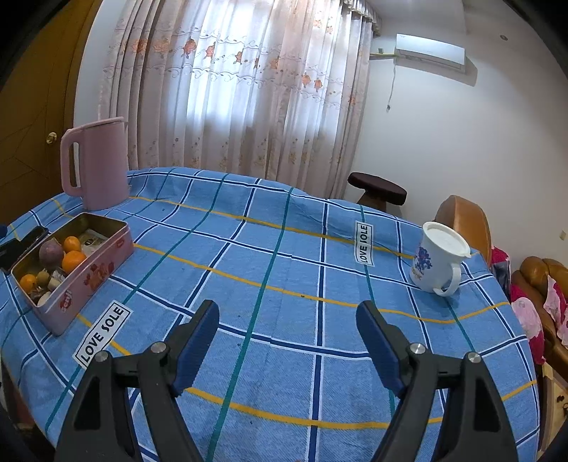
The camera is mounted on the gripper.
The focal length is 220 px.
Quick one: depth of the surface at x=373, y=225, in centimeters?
Roughly 40.4 centimeters
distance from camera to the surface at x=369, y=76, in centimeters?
Roughly 181.0 centimeters
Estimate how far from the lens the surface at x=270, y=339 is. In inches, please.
Roughly 8.4 inches
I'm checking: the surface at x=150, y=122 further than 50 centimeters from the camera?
Yes
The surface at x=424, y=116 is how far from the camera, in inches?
Roughly 66.4 inches
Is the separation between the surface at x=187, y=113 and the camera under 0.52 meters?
No
